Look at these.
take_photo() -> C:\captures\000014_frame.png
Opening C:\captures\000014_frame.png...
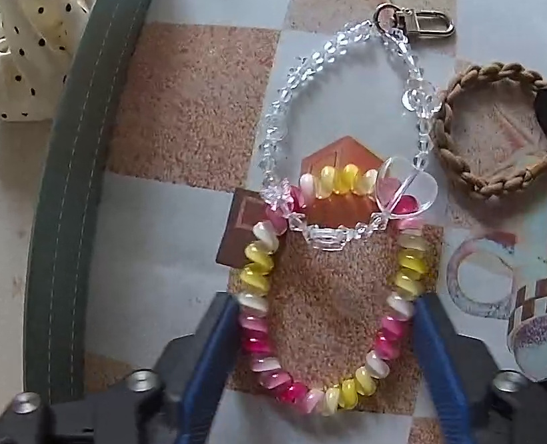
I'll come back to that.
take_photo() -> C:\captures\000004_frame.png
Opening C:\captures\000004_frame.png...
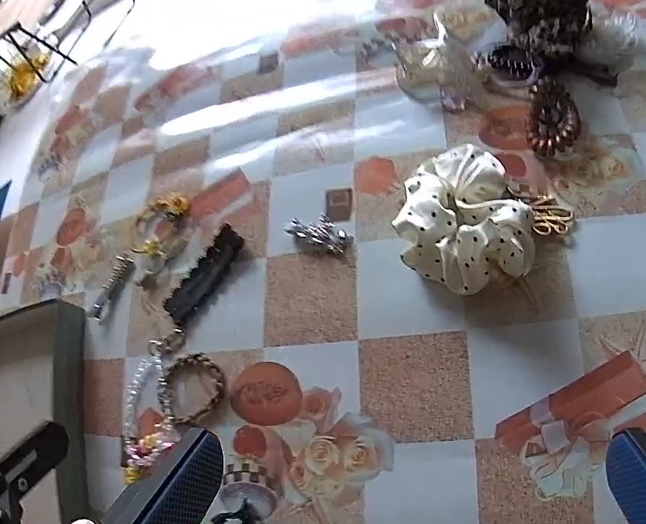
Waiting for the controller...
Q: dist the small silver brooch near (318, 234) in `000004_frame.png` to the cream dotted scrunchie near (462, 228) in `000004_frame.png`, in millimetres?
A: 110 millimetres.
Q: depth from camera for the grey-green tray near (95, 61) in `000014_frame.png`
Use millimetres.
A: 121 millimetres.
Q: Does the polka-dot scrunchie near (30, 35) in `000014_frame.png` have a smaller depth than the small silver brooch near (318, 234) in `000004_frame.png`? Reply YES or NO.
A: YES.
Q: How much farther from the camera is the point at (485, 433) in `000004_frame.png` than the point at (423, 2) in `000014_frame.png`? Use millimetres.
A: 92 millimetres.
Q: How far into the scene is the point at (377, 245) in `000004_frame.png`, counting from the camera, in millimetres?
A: 294 millimetres.
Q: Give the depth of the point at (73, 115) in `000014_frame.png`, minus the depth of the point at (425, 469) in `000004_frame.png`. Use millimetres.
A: -120 millimetres.
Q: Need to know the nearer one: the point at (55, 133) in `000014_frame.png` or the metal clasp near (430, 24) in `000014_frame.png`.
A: The point at (55, 133) in `000014_frame.png`.
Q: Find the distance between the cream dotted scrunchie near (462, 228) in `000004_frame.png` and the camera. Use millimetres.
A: 230 millimetres.
